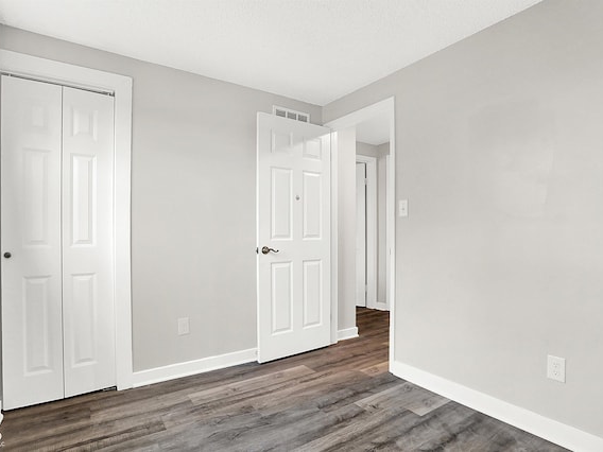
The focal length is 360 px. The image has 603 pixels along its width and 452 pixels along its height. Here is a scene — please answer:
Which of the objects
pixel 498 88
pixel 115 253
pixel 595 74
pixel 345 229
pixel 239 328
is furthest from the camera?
pixel 345 229

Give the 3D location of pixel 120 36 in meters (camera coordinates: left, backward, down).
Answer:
(1.18, -2.35, -1.24)

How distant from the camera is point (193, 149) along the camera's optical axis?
2.85 metres

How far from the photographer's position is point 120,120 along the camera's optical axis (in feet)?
8.42

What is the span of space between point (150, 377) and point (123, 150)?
1.67 meters

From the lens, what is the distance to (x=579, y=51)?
5.87ft

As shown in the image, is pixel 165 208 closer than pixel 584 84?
No

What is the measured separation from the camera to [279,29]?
2235 millimetres

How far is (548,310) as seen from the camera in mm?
1895

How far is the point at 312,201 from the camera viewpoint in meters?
3.34

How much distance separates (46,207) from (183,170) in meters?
0.92

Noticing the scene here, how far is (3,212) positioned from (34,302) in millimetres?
592

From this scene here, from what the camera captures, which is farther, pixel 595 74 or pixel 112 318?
pixel 112 318

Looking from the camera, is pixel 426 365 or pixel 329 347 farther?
pixel 329 347

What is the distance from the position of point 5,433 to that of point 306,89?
10.3 ft

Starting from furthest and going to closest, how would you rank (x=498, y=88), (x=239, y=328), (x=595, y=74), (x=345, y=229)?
(x=345, y=229) → (x=239, y=328) → (x=498, y=88) → (x=595, y=74)

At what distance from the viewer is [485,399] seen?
216 centimetres

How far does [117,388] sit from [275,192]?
6.17 feet

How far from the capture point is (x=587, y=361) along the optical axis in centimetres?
175

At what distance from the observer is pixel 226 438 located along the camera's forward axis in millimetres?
1924

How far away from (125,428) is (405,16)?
9.41 feet

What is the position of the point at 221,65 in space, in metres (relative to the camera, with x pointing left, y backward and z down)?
(0.61, -2.74, -1.23)

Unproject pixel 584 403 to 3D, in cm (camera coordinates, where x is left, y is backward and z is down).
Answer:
(-143, -175, 90)
